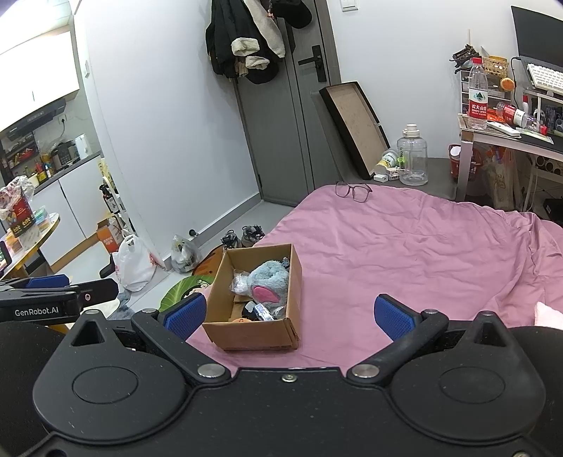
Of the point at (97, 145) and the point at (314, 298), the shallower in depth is the point at (314, 298).
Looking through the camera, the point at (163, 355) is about 6.2 centimeters away.
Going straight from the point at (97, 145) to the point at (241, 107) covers 150.6 centimeters.
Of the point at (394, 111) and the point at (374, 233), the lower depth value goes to the point at (374, 233).
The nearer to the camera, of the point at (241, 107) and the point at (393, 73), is the point at (393, 73).
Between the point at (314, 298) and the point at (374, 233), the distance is 25.7 centimeters.
